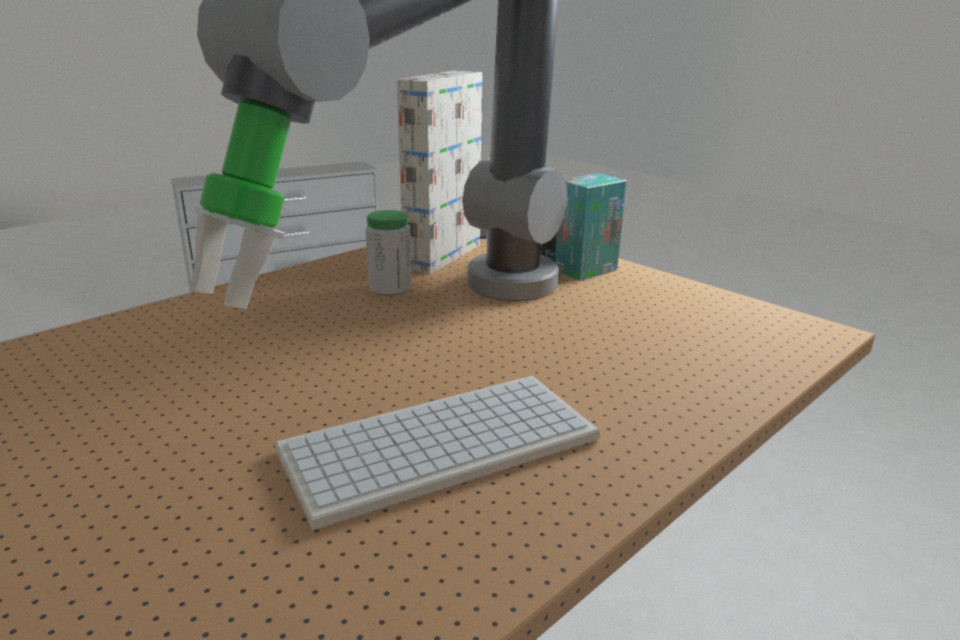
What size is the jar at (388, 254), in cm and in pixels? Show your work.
Real size ≈ 12.8 cm
Edge pixels: (386, 210), (391, 295)
Apparent size = √((391 − 386)² + (295 − 210)²) = 85 px
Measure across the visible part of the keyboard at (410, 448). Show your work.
Real size ≈ 29.6 cm
Edge pixels: (292, 486), (563, 401)
Apparent size = √((563 − 292)² + (486 − 401)²) = 284 px
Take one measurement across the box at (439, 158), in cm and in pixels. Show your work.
Real size ≈ 30.9 cm
Edge pixels: (439, 73), (439, 268)
Apparent size = 268 − 73 = 195 px
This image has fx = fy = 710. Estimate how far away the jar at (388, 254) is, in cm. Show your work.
Distance = focal length × real size / apparent size = 710 × 12.8 / 85 = 106.9 cm
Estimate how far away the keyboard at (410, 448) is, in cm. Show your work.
Distance = focal length × real size / apparent size = 710 × 29.6 / 284 = 74.0 cm
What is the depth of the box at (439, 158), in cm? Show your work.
Distance = focal length × real size / apparent size = 710 × 30.9 / 195 = 112.5 cm
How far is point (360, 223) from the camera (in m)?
2.977
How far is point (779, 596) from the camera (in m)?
1.789
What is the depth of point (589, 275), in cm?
115.9
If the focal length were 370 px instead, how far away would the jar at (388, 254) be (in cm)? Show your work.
Distance = focal length × real size / apparent size = 370 × 12.8 / 85 = 55.7 cm
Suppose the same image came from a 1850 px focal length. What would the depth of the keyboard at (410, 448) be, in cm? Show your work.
Distance = focal length × real size / apparent size = 1850 × 29.6 / 284 = 192.8 cm
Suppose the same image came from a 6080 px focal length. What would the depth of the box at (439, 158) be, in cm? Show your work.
Distance = focal length × real size / apparent size = 6080 × 30.9 / 195 = 963.4 cm
